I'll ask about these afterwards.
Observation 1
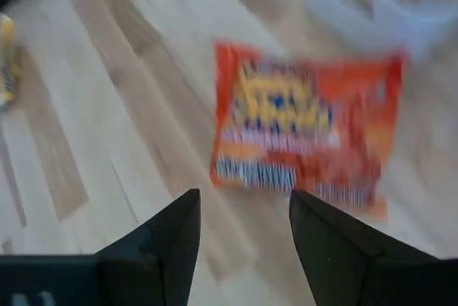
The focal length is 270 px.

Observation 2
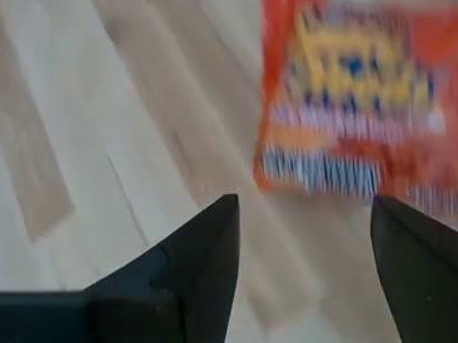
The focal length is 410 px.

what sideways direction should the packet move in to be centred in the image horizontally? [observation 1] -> left
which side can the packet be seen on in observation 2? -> right
